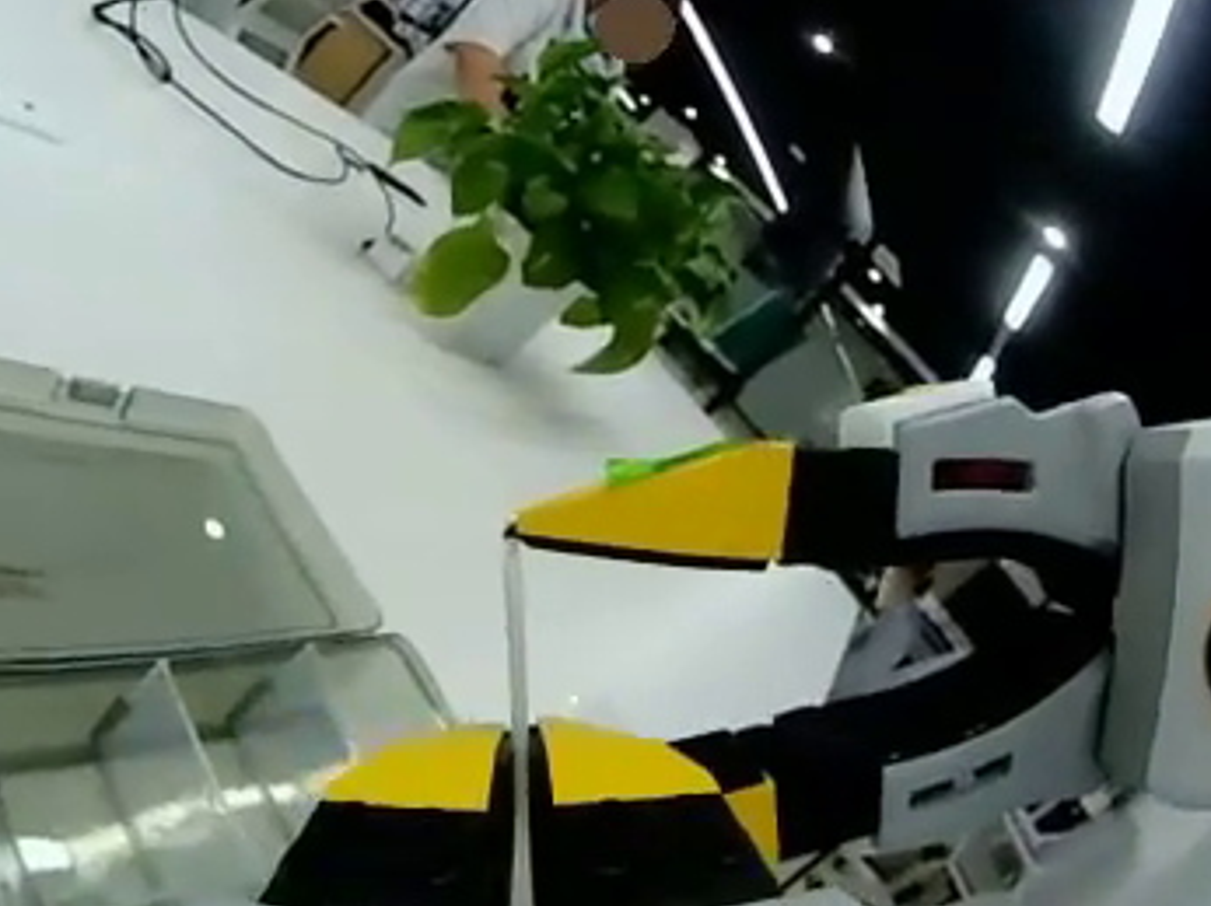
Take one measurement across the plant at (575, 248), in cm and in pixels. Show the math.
Physical span ≈ 29.8 cm
Edge pixels: (439, 101), (656, 334)
Span in the image = √((656 − 439)² + (334 − 101)²) = 318 px
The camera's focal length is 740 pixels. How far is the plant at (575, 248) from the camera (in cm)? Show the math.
Distance = focal length × physical span ÷ span in the image = 740 × 29.8 ÷ 318 = 69.3 cm
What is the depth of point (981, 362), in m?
5.10
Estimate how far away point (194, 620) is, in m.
0.20
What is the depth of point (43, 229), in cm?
32.3
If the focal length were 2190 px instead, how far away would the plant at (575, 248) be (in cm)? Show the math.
Distance = focal length × physical span ÷ span in the image = 2190 × 29.8 ÷ 318 = 205.2 cm
